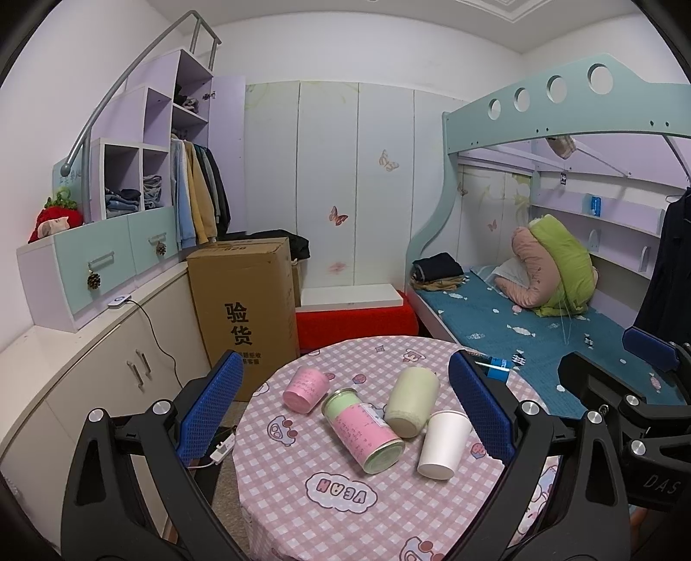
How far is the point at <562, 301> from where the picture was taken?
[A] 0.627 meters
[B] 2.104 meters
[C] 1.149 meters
[C]
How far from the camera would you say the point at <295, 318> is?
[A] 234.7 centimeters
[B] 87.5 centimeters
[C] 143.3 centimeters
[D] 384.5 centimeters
[C]
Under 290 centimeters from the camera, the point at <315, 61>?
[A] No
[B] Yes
[B]
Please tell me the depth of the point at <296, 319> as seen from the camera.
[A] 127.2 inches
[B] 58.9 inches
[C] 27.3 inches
[B]
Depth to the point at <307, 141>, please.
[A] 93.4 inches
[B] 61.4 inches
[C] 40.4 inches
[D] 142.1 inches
[B]
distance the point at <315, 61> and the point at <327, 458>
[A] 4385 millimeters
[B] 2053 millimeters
[B]
